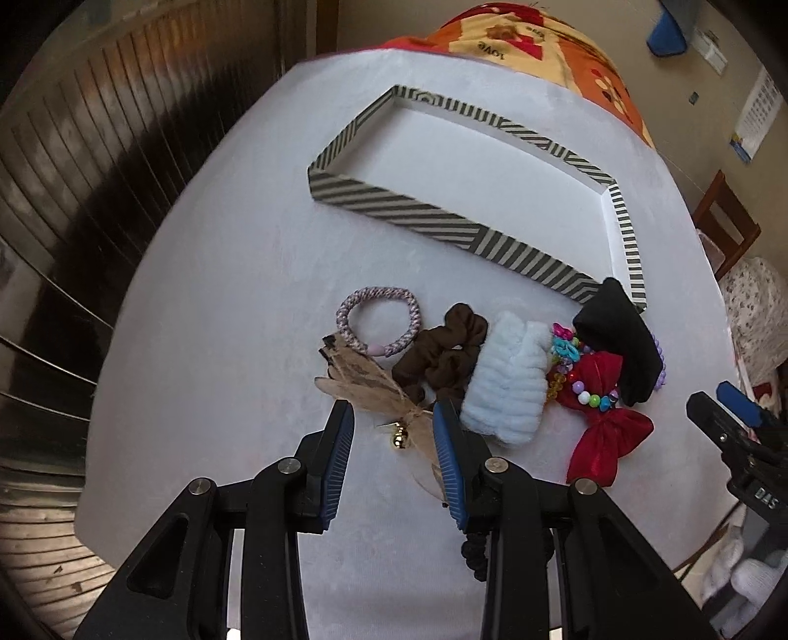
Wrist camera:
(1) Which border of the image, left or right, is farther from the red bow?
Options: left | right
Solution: left
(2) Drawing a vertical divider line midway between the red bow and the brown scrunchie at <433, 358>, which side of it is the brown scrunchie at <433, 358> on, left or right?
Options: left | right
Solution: left
